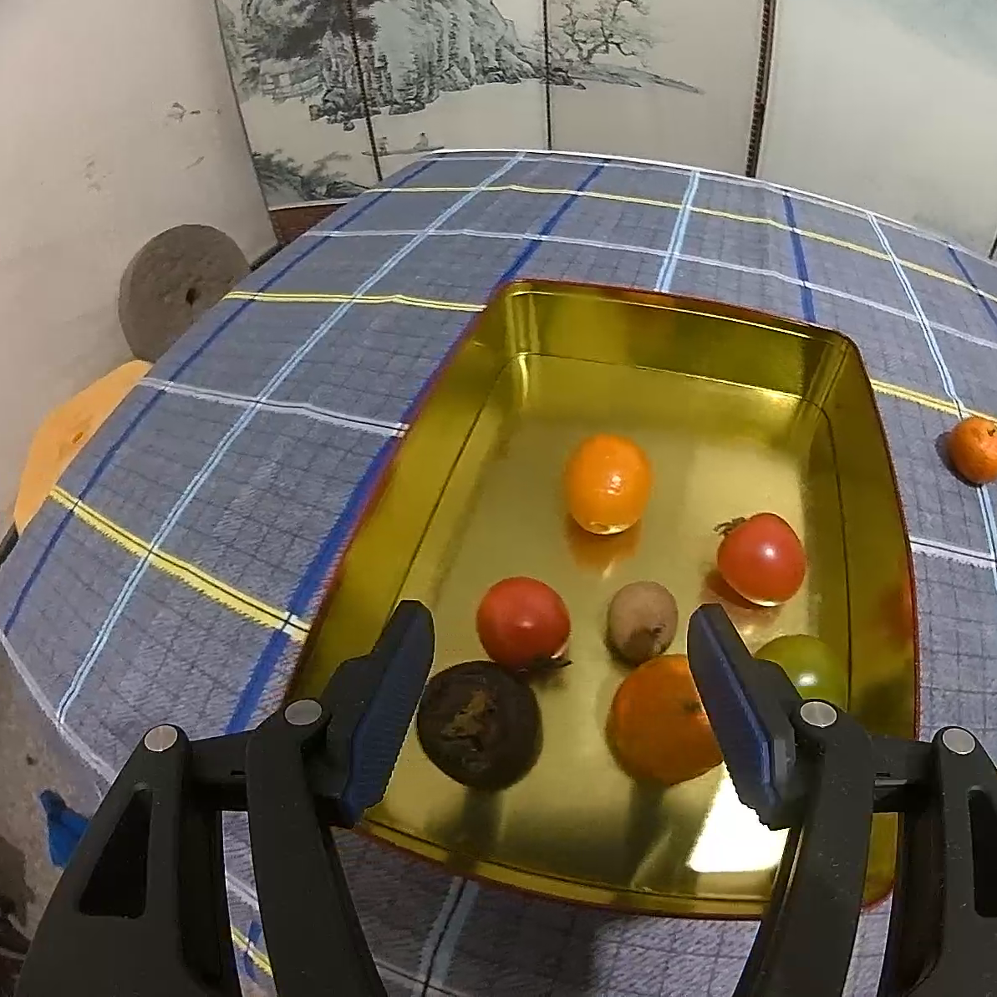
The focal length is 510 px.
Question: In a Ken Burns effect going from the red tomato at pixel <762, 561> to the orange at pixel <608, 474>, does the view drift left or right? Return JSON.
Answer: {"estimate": "left"}

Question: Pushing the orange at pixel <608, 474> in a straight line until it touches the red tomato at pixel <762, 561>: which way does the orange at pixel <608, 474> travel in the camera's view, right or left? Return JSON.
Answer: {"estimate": "right"}

